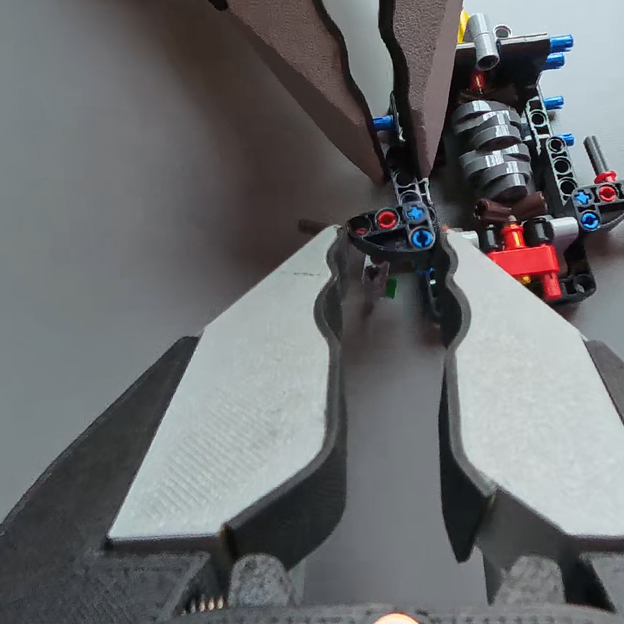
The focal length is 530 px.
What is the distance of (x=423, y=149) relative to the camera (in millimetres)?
148

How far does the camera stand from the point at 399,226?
0.142m

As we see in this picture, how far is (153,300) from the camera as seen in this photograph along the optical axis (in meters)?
0.190

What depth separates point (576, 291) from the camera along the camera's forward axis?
0.162m

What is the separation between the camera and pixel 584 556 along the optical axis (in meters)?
0.059

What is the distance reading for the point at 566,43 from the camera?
0.508ft

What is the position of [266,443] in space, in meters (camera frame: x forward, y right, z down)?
(0.078, -0.006, 0.018)

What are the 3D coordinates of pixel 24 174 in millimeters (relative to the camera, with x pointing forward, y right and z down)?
(204, -99, -49)

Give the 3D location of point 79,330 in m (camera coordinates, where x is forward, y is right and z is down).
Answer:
(0.190, -0.074, 0.005)

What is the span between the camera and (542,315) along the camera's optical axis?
9.5 cm

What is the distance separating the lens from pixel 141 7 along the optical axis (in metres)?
0.215

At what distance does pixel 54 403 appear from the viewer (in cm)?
18.6
